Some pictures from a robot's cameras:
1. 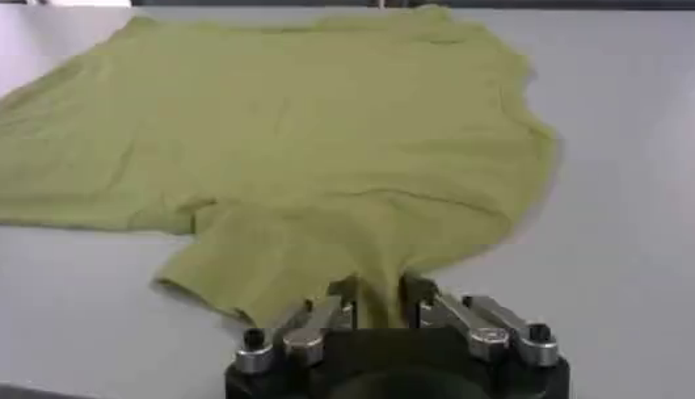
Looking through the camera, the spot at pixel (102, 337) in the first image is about 22.8 cm away.
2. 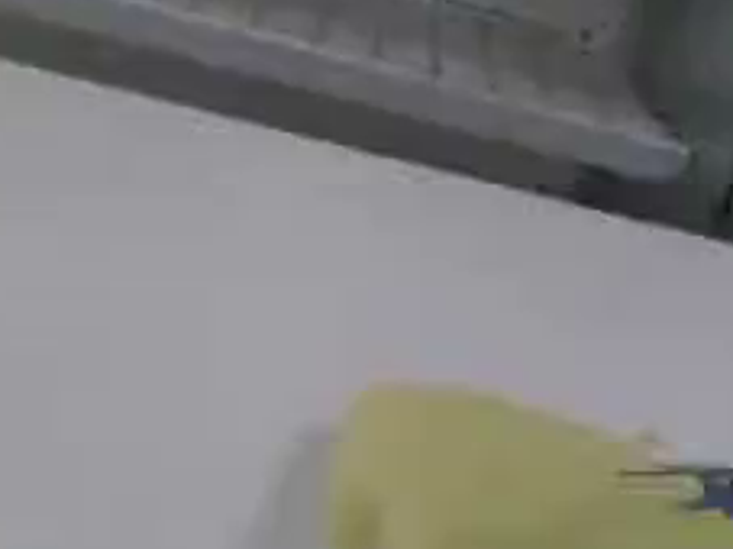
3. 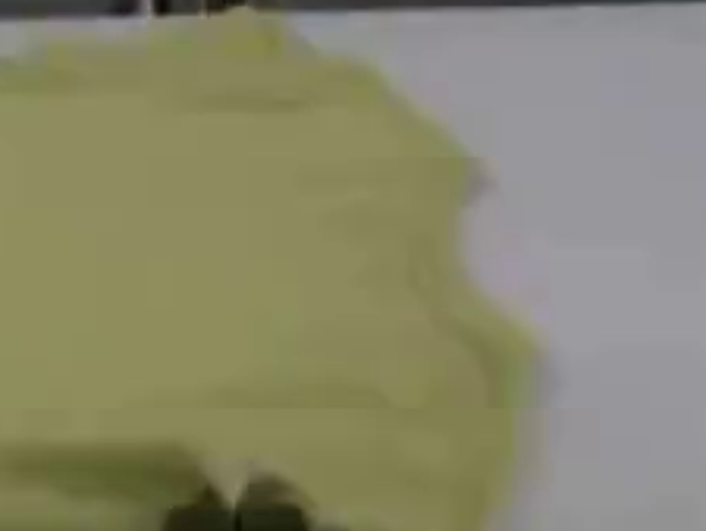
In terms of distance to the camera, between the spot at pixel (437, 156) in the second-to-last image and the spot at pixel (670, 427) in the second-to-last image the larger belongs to the spot at pixel (437, 156) in the second-to-last image.
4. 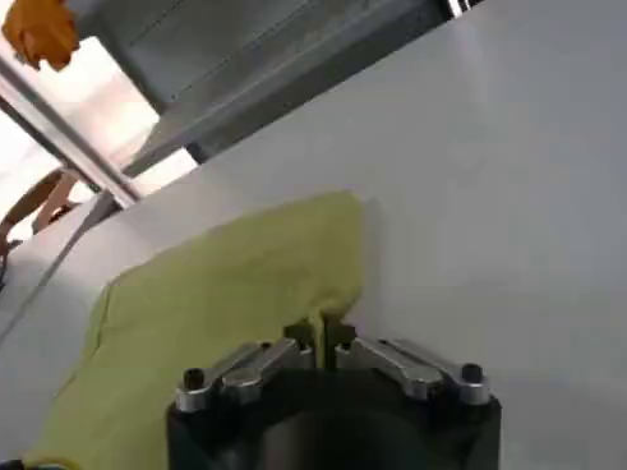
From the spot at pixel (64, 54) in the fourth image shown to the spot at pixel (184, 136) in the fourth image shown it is 31.8 cm.
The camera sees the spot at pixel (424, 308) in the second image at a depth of 38.2 cm.
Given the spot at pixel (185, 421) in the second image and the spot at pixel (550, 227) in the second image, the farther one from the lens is the spot at pixel (550, 227) in the second image.
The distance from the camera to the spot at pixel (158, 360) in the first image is 21.5 cm.
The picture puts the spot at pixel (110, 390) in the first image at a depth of 20.5 cm.
